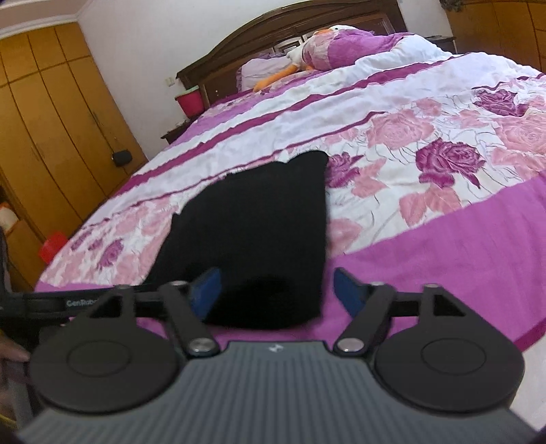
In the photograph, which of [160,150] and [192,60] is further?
[160,150]

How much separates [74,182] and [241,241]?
7.723 feet

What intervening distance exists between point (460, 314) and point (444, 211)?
0.538 ft

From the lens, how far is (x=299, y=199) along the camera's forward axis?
0.803 feet

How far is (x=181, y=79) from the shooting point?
2.12 meters

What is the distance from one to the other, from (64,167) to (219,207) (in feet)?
7.60

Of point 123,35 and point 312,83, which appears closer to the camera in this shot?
point 312,83

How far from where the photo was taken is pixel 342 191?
0.28 m

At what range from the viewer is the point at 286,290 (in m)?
0.18

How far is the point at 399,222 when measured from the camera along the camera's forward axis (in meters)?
0.21

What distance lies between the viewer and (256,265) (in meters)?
0.20

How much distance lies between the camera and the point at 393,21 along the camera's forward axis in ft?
5.09

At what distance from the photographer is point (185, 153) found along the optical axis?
35.09 inches

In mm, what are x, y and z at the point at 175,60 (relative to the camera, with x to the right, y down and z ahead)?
(-993, -1471, 2040)

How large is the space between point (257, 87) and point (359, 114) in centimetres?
134.6

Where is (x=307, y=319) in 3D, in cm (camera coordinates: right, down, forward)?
(2.3, 8.1, 17.7)

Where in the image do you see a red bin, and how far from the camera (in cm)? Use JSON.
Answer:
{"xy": [189, 101], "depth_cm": 206.1}
